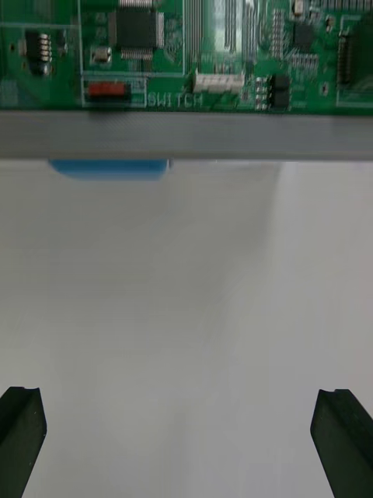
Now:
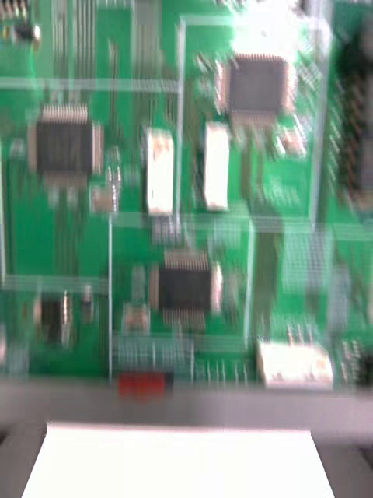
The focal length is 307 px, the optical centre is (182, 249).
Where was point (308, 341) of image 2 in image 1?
[228, 72]
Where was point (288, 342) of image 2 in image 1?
[214, 73]
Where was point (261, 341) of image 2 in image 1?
[195, 72]
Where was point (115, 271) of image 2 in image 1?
[83, 13]
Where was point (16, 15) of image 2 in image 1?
out of view
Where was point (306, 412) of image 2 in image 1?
[232, 133]
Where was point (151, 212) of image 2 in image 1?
out of view
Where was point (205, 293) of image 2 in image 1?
[152, 33]
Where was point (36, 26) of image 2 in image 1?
out of view
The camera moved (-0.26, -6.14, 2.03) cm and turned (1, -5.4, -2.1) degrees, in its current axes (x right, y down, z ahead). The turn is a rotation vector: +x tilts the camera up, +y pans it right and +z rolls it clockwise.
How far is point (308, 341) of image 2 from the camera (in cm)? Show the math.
Match in image 1: (228, 72)
Lens distortion: small
Corrected for the turn = (228, 72) rotated by (-1, 5.4, 2.1) degrees = (264, 78)
Parallax in y = 78 - 341 = -263 px
Pixels from centre = 78 - 249 = -171 px
Depth = (focal length · move down - pixels from centre · move ahead) / parallax = (307 · (-6.14) - (-171) · 2.03) / (-263) = (-1884.98 - (-347.13)) / (-263) = -1537.85 / (-263) = 5.8 cm
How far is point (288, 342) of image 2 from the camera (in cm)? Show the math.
Match in image 1: (214, 73)
Lens distortion: small
Corrected for the turn = (214, 73) rotated by (-1, 5.4, 2.1) degrees = (250, 79)
Parallax in y = 79 - 342 = -263 px
Pixels from centre = 79 - 249 = -170 px
Depth = (focal length · move down - pixels from centre · move ahead) / parallax = (307 · (-6.14) - (-170) · 2.03) / (-263) = (-1884.98 - (-345.1)) / (-263) = -1539.88 / (-263) = 5.9 cm
